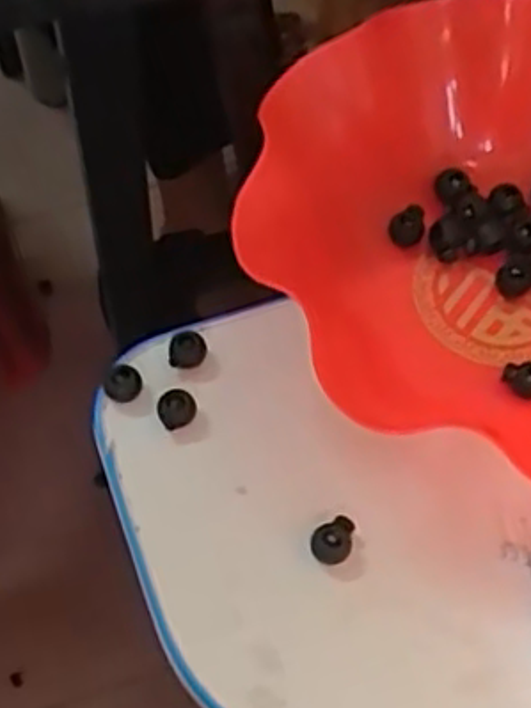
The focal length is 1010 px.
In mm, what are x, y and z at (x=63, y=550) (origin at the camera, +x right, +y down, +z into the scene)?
(-216, 212, 1070)

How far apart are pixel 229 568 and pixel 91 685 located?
26.90 inches

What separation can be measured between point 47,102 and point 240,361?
1072 mm

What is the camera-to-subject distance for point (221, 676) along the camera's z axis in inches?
14.38

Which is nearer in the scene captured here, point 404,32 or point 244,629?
point 244,629

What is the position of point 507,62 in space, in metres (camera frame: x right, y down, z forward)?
(0.111, -0.133, 0.476)

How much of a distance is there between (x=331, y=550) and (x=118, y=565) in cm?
71.5

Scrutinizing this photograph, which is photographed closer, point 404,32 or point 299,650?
point 299,650

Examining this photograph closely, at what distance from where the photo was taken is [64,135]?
1366 mm

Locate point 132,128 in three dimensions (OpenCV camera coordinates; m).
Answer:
(-0.093, -0.156, 0.721)

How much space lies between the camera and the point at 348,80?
1.497ft

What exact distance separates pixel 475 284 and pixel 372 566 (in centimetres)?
14.1

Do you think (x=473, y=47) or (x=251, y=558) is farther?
(x=473, y=47)

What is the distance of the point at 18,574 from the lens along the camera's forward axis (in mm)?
1063

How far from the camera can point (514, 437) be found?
0.423 m

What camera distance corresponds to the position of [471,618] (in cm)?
37.8

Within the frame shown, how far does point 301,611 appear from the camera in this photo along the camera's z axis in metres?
0.378

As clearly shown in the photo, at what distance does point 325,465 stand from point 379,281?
0.323 feet

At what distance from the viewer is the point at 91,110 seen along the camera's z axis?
704 mm

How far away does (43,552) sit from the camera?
1073 millimetres

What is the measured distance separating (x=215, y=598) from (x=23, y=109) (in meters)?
1.099
